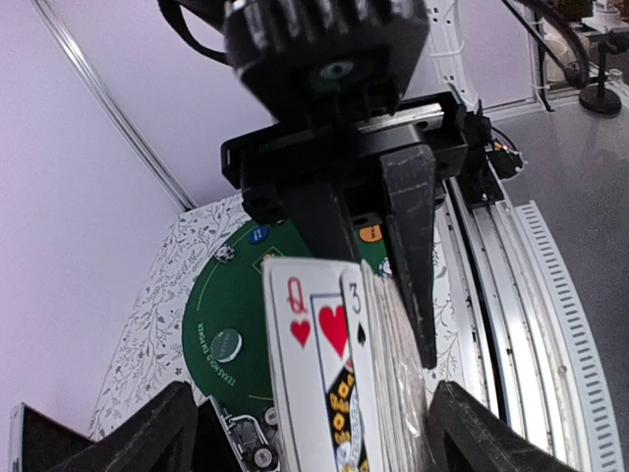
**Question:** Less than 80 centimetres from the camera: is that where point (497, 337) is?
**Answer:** yes

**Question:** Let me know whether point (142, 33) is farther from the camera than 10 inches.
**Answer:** yes

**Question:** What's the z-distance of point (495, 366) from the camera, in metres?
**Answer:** 0.357 metres

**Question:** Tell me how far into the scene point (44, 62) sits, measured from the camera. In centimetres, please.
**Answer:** 56.3 centimetres

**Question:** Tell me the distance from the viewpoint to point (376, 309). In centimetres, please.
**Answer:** 10.0 centimetres

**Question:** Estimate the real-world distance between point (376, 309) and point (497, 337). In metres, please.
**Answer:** 0.360 metres

